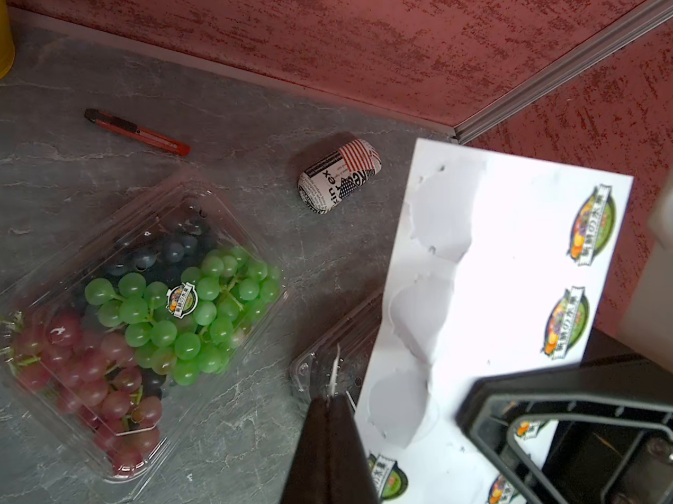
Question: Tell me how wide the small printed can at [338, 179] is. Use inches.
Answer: Close to 2.3 inches.

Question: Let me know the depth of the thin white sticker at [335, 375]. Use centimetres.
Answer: Roughly 33.7 centimetres from the viewpoint.

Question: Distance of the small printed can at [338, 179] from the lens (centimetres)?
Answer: Estimated at 48.4 centimetres.

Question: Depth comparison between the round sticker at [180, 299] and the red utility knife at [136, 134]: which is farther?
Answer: The more distant is the red utility knife.

